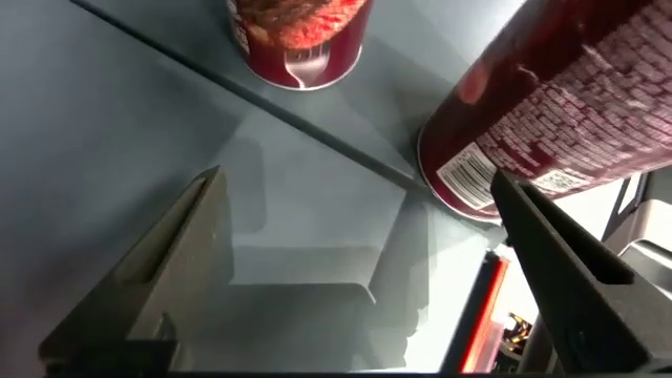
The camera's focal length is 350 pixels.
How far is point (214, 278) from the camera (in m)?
0.15
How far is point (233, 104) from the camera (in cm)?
17.5
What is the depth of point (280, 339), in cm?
14.5
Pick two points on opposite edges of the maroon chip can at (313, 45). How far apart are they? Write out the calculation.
Physical span: about 5.8 cm
Edge pixels: (238, 45), (360, 45)
Apparent span = 360 - 238 = 122 px
